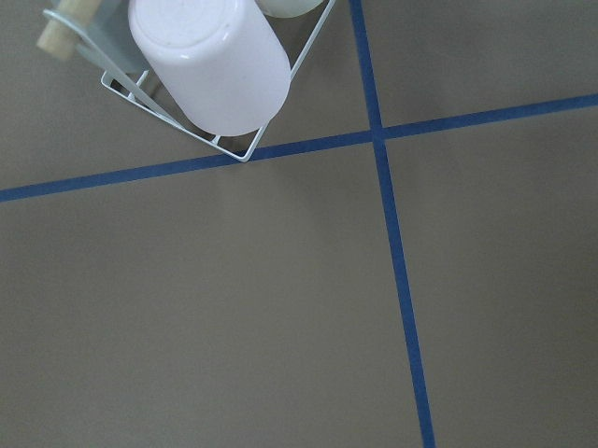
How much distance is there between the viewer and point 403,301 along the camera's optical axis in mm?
357

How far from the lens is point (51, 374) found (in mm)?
362

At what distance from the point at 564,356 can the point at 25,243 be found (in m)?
0.456

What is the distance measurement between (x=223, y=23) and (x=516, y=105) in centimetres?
26.5

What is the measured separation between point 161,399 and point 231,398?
0.058 metres

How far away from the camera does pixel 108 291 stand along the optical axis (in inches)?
14.27

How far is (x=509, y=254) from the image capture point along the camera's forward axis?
35.5cm

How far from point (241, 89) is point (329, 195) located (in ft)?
0.480

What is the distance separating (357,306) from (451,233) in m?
0.098

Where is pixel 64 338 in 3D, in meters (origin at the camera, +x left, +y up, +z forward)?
(0.197, -0.094, 0.363)

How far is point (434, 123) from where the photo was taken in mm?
359

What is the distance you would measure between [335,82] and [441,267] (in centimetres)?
17.6

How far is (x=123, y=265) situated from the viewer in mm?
362

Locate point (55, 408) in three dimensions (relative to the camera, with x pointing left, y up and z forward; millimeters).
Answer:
(204, -152, 362)

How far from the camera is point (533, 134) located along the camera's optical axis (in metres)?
0.357

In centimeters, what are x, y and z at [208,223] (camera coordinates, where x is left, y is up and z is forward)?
(7.5, 0.2, 36.1)

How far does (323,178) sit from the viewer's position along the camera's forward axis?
0.360 meters

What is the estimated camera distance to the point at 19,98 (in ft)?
1.205
